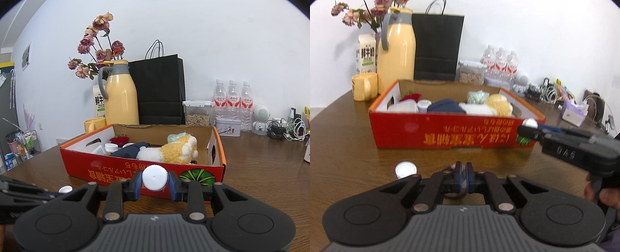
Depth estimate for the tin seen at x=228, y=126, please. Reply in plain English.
50.9 cm.
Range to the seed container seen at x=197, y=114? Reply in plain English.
Maybe 54.7 cm.
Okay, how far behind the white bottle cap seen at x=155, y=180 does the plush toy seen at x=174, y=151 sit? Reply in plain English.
About 11.6 cm further away.
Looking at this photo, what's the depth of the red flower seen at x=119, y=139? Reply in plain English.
The camera is 42.8 cm from the red flower seen at x=119, y=139.
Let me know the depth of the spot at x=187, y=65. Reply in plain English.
I'd say 61.5 cm.
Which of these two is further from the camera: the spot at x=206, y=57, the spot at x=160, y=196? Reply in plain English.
That's the spot at x=206, y=57.
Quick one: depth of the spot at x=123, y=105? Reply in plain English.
53.4 cm.
